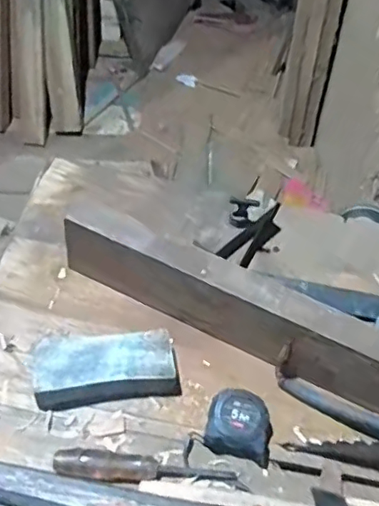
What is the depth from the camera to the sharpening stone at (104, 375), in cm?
68.5
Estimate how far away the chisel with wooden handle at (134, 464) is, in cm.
62.9
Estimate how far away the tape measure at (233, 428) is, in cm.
66.1
